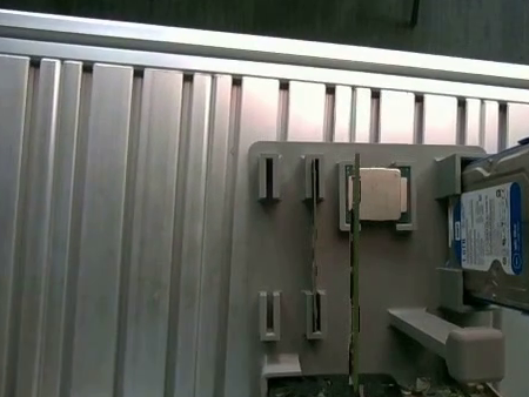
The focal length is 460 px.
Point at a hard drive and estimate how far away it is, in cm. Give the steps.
Position in the image: (519, 219)
Edge pixels: (519, 308), (522, 144)
Apparent size = √((522 - 519)² + (308 - 144)²) = 164 px
True size ≈ 10.3 cm
Distance from the camera = focal length · true size / apparent size = 460 · 10.3 / 164 = 28.9 cm
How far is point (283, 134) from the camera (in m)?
0.39
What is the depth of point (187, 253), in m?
0.38
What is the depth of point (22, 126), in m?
0.36
